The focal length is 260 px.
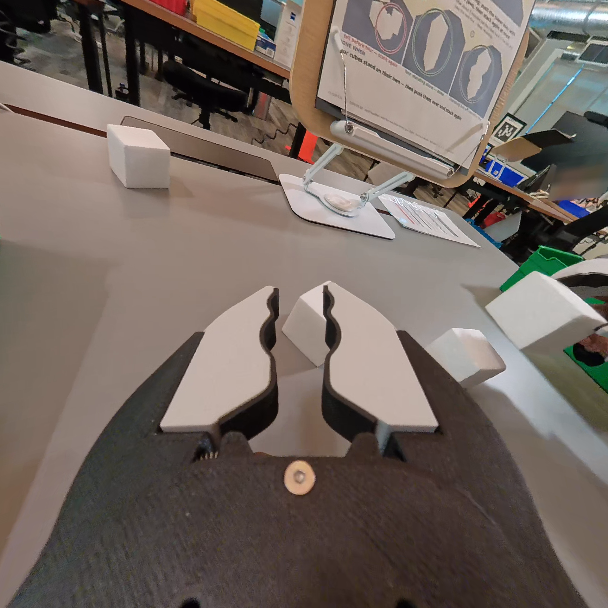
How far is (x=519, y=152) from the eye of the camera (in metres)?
2.184

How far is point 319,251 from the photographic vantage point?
1.204 ft

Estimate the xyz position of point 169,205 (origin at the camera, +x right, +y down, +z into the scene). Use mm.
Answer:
(-163, -119, 310)

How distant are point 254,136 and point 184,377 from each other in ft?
11.498

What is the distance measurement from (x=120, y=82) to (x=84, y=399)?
3.584 m

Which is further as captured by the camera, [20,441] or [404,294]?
[404,294]

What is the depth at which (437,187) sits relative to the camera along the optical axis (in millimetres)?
4595

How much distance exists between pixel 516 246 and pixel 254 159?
365.9 cm

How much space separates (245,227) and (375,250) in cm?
22.7

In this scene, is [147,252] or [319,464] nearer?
[319,464]

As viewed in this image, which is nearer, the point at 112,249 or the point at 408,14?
the point at 112,249

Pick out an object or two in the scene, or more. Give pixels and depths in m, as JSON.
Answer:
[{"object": "clipboard stand", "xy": [338, 204], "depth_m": 0.493}]

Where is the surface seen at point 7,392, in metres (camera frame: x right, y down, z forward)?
(-0.164, 0.049, 0.141)

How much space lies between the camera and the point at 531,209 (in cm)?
278.5

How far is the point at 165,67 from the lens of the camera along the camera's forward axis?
1509 millimetres

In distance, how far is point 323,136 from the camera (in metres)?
0.328

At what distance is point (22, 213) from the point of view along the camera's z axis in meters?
0.222

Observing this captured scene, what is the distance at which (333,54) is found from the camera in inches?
11.31
